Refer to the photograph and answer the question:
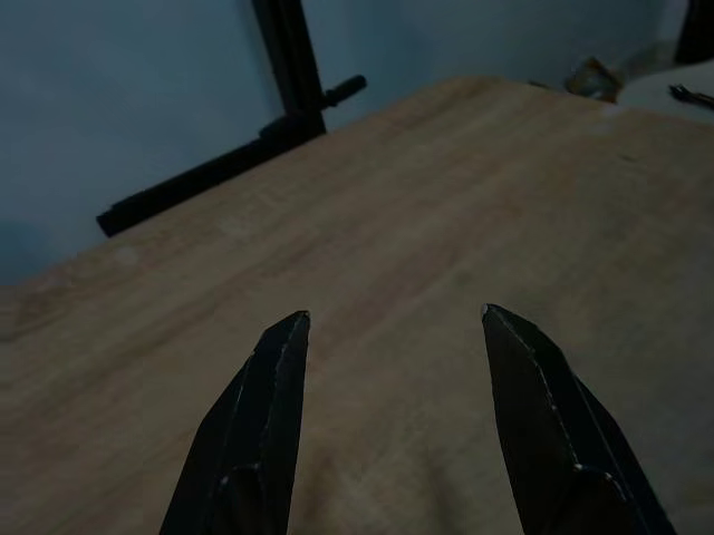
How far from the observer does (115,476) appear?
232mm

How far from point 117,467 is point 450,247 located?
238mm

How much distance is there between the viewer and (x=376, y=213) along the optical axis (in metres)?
0.37

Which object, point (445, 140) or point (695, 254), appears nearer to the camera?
point (695, 254)

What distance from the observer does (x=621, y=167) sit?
0.36 m

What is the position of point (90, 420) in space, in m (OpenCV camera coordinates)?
(-0.153, 0.088, 0.259)

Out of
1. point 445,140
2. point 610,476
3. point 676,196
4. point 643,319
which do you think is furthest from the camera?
point 445,140

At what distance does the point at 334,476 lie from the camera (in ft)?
0.71

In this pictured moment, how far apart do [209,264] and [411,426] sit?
20.2cm

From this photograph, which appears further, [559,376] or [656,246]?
[656,246]

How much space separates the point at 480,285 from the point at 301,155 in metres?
0.25

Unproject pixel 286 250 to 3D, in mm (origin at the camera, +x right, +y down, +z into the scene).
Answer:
(-56, -12, 348)

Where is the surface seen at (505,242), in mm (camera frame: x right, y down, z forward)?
(101, -17, 317)

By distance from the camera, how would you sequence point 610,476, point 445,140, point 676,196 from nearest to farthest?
point 610,476, point 676,196, point 445,140

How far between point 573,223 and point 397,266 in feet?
0.42

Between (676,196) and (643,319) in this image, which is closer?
(643,319)

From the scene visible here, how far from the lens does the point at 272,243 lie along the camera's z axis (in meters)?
0.36

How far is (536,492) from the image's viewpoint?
0.08 meters

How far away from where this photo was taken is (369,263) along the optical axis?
32.2 centimetres

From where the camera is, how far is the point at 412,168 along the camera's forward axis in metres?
0.41

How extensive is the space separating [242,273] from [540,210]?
0.22m

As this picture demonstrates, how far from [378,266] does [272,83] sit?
0.72 meters

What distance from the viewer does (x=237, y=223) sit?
38.4 centimetres
